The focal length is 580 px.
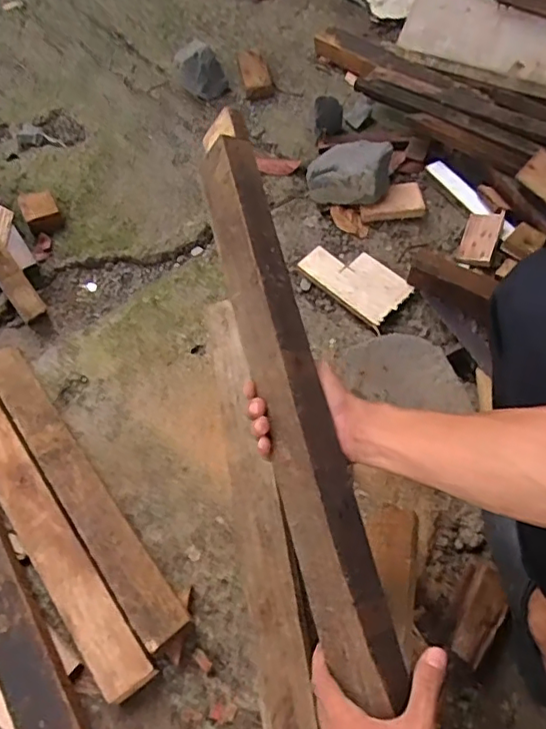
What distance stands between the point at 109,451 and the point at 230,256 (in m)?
0.404

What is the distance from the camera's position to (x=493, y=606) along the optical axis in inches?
27.46

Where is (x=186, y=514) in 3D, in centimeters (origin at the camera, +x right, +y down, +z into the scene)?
(-11.8, 20.3, 79.3)

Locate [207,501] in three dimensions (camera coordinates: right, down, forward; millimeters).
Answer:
(-90, 187, 801)

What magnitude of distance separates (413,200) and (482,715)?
78.3 cm

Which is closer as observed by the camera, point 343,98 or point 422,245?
point 422,245

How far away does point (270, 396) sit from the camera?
53.0cm

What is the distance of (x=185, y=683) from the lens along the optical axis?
0.695 meters

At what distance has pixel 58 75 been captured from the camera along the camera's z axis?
1.260 metres

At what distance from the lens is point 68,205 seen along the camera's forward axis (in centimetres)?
110.1

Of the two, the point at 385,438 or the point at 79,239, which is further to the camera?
the point at 79,239

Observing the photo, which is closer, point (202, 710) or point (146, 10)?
point (202, 710)

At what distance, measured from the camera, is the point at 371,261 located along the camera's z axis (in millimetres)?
985

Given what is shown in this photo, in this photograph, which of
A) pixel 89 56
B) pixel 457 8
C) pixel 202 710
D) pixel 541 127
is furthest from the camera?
pixel 89 56

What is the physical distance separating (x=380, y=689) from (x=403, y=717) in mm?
27

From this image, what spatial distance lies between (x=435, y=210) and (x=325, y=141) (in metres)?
0.261

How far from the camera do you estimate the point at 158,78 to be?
4.078ft

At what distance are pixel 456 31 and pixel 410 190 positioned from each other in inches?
14.07

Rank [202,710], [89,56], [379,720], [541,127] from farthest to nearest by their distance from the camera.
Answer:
[89,56] → [541,127] → [202,710] → [379,720]

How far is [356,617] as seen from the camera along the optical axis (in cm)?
47.0

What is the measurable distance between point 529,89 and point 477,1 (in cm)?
20.2

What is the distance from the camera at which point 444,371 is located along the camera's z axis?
81.0 centimetres

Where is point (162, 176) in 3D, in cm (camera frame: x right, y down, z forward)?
(-21.4, -36.3, 112.9)
